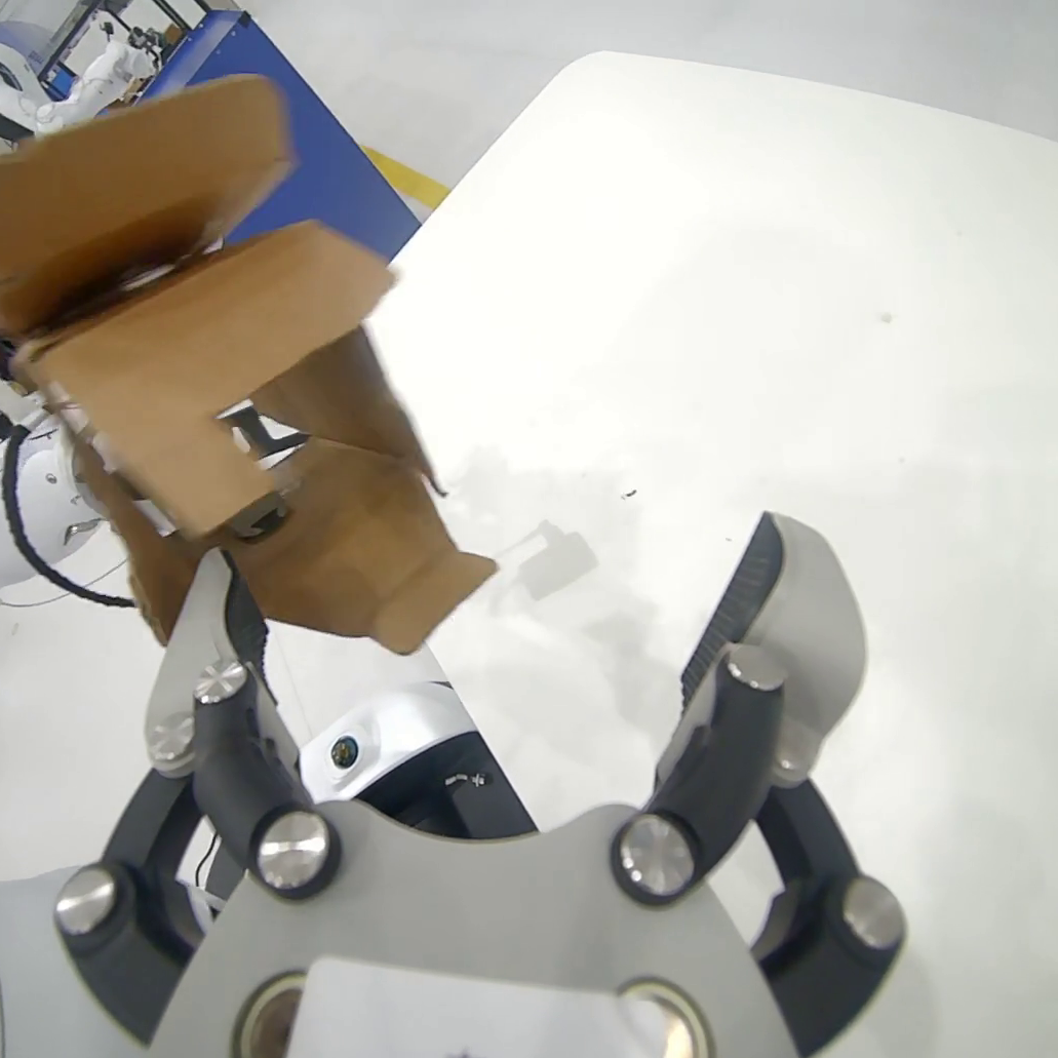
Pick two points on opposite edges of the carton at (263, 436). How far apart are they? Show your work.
True size ~ 13.6 cm
Edges: (92, 122), (372, 637)
Apparent size = sqrt((372 - 92)**2 + (637 - 122)**2) = 586 px
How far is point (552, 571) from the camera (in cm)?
39.1
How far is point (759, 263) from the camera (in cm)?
38.9
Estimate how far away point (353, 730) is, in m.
0.79
